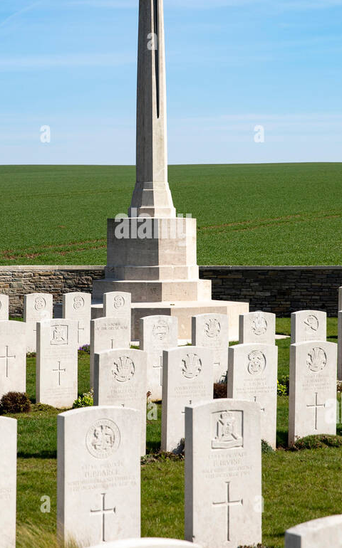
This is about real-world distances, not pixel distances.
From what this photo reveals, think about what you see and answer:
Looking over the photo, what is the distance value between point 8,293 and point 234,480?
17.3 metres

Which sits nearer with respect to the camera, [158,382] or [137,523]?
[137,523]

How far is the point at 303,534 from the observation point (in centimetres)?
402

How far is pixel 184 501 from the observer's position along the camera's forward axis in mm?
7137

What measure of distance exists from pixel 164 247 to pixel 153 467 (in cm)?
1050

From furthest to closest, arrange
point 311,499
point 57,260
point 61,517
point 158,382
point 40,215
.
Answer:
point 40,215 → point 57,260 → point 158,382 → point 311,499 → point 61,517

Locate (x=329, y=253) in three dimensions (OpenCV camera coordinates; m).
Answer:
(5.62, -0.75, 31.75)

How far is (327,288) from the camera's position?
22764 millimetres

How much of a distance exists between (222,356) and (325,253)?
1881cm

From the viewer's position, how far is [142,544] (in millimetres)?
3921

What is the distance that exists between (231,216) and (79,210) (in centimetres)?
938

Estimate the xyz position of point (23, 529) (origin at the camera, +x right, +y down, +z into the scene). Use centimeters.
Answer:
(-106, 184, 643)

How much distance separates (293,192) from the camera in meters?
60.6

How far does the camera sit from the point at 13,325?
1212 cm

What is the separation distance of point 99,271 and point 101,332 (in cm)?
1086

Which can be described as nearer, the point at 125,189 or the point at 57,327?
the point at 57,327

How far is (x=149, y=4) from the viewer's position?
18.7 m

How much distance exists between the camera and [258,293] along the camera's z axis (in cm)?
2300

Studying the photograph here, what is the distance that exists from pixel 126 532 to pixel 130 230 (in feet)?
43.8

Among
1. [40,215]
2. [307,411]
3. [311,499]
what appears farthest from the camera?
[40,215]

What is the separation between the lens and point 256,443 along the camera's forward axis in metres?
6.83

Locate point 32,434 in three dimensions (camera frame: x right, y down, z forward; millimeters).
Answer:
(-1589, 1841, 10234)

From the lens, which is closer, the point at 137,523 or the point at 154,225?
the point at 137,523
